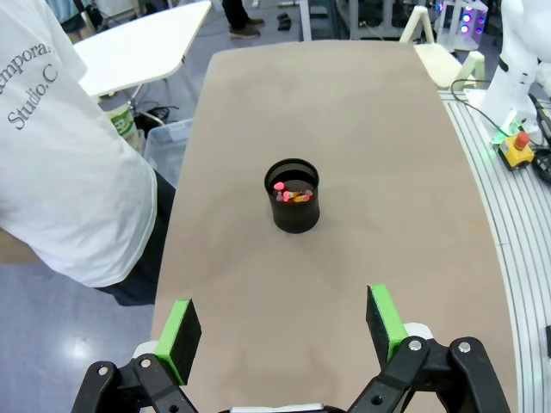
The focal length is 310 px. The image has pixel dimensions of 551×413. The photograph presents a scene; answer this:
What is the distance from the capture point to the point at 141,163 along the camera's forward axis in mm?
703

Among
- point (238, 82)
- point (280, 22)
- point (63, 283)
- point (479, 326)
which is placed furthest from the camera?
point (280, 22)

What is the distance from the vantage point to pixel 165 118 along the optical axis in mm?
2177

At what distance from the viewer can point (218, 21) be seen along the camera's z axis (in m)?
2.941

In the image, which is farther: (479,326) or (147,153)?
(147,153)

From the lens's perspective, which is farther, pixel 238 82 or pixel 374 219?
pixel 238 82

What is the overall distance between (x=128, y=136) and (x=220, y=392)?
1714 mm

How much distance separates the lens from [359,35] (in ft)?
7.172

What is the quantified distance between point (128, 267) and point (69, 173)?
0.889 feet

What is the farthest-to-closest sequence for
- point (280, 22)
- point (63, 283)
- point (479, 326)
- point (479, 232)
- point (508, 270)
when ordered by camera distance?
point (280, 22) > point (63, 283) > point (508, 270) > point (479, 232) > point (479, 326)

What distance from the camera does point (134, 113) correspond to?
6.775 feet

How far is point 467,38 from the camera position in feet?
7.380

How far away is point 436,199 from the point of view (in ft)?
1.725

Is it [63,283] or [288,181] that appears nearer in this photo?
[288,181]

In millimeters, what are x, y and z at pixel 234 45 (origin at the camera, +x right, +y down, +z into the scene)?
(-405, -1577, 2606)

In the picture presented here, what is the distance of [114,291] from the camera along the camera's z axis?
700mm

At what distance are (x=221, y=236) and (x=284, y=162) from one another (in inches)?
6.83

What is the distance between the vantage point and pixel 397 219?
0.517 meters

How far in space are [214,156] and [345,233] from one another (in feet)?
1.034

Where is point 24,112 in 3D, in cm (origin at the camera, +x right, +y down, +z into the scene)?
(-39.8, -16.0, 35.5)

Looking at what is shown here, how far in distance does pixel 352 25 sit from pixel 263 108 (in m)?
1.975

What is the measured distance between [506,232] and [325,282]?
48.8 cm

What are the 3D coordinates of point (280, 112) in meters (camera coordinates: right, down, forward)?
(0.005, -0.230, 0.680)
